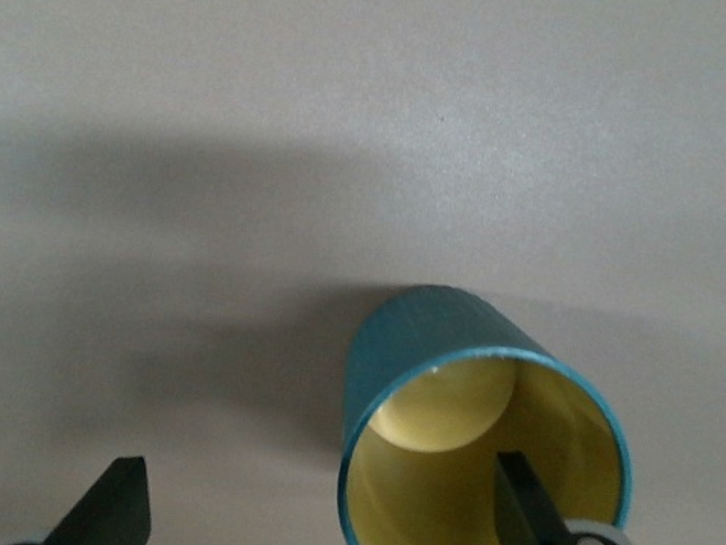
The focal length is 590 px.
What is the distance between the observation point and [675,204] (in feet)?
0.79

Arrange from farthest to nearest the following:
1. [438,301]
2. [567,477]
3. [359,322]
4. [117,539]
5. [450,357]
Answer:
[359,322] > [438,301] > [567,477] > [450,357] > [117,539]

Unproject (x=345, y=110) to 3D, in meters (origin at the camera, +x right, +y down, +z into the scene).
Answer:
(-0.007, -0.064, 0.227)

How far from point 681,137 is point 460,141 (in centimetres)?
9.0

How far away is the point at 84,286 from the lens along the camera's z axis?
23.7 cm

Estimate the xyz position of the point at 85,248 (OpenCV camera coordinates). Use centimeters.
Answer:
(-11.1, -1.0, 23.4)

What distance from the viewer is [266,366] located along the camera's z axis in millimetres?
247

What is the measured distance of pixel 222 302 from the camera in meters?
0.24

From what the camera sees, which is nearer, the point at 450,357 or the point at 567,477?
the point at 450,357

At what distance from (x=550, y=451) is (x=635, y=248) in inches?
3.65

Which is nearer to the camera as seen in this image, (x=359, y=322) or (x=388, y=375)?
(x=388, y=375)

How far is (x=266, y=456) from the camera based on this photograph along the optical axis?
254 mm

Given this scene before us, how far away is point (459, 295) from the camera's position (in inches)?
9.13

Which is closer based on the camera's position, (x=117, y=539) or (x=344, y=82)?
(x=117, y=539)

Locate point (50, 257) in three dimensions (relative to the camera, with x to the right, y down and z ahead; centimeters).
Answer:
(-12.5, -0.6, 23.4)

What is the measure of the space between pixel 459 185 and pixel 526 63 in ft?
0.18

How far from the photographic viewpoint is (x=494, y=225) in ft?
0.78

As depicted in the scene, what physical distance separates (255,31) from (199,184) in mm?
63

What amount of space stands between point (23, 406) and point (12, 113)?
12.0 centimetres

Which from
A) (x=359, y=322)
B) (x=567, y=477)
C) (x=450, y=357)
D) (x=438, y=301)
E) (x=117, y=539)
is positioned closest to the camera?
(x=117, y=539)

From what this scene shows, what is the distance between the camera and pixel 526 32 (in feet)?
0.73

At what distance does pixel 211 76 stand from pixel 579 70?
144 mm

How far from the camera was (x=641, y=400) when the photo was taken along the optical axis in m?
0.26
